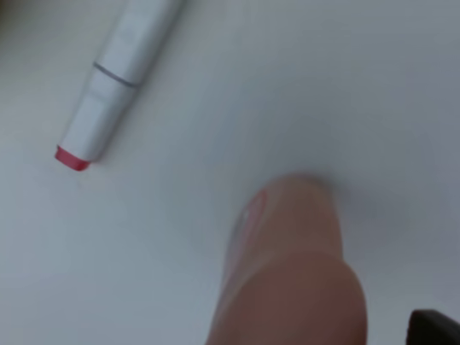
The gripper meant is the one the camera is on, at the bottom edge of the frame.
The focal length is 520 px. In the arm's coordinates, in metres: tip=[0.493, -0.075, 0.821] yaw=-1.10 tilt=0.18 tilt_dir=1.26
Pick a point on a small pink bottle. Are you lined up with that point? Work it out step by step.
Small pink bottle: at (289, 299)
Spot straight below the gripper: (200, 336)
Gap right in the picture ~ 0.019 m
Gap up in the picture ~ 0.011 m
Picture right, in the arm's axes = (cos(yaw), sin(yaw)) = (cos(-1.10), sin(-1.10)) = (0.454, -0.891)
Picture up, in the arm's axes = (-sin(yaw), cos(yaw)) = (0.891, 0.454)
Move = gap right * picture right + gap up * picture up = 0.019 * (0.454, -0.891) + 0.011 * (0.891, 0.454) = (0.018, -0.012) m
Target = tip + move = (0.493, -0.075) + (0.018, -0.012) = (0.511, -0.087) m
Length of the move = sqrt(0.018**2 + (-0.012)**2) = 0.022 m
Lined up (within 0.02 m)? 0.022 >= 0.02, so no
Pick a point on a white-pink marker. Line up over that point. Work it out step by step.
White-pink marker: at (123, 77)
Spot straight below the gripper: (200, 336)
Gap right in the picture ~ -0.033 m
Gap up in the picture ~ 0.055 m
Picture right, in the arm's axes = (cos(yaw), sin(yaw)) = (cos(-1.10), sin(-1.10)) = (0.454, -0.891)
Picture up, in the arm's axes = (-sin(yaw), cos(yaw)) = (0.891, 0.454)
Move = gap right * picture right + gap up * picture up = -0.033 * (0.454, -0.891) + 0.055 * (0.891, 0.454) = (0.034, 0.054) m
Target = tip + move = (0.493, -0.075) + (0.034, 0.054) = (0.527, -0.021) m
Length of the move = sqrt(0.034**2 + 0.054**2) = 0.064 m
Lined up to begin with (within 0.02 m)? 0.064 >= 0.02, so no
